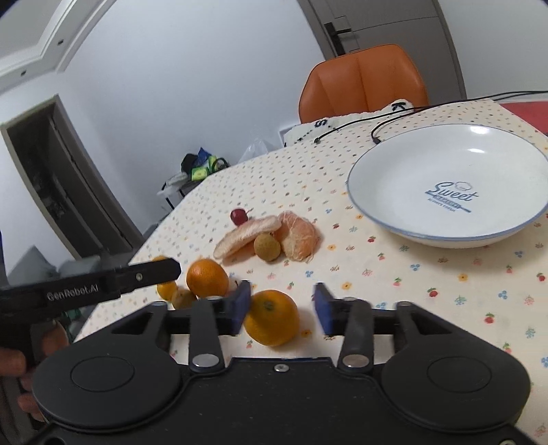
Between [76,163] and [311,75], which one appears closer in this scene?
[311,75]

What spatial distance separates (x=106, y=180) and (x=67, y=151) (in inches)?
24.49

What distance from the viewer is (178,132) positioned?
1.888 m

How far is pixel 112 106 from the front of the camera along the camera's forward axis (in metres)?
1.818

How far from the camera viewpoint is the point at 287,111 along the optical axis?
1630mm

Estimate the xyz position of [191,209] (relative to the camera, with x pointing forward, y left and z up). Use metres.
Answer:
(0.478, 0.175, 0.032)

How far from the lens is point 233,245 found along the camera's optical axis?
0.262 m

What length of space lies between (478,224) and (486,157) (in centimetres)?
10.5

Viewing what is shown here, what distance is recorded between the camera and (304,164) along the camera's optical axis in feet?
1.371

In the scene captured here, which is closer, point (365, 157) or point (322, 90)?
point (365, 157)

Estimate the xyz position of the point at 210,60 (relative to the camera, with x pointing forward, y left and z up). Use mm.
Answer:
(1481, 504, 1171)

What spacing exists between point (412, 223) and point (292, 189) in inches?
7.61

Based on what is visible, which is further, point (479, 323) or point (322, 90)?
point (322, 90)

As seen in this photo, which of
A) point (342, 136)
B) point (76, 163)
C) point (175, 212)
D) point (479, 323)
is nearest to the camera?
point (479, 323)

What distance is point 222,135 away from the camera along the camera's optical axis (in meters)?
1.839

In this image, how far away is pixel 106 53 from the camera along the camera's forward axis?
1.477m

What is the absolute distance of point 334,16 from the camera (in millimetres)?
1144

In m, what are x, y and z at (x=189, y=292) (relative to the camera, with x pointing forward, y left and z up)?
(0.230, 0.089, -0.063)

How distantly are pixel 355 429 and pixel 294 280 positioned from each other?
7.04 inches

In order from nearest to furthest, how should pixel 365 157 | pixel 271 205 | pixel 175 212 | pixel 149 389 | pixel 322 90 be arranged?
pixel 149 389 < pixel 365 157 < pixel 271 205 < pixel 175 212 < pixel 322 90

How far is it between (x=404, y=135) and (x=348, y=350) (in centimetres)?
27.8

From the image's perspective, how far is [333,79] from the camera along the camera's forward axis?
0.786m

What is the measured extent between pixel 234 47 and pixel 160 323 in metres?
1.837
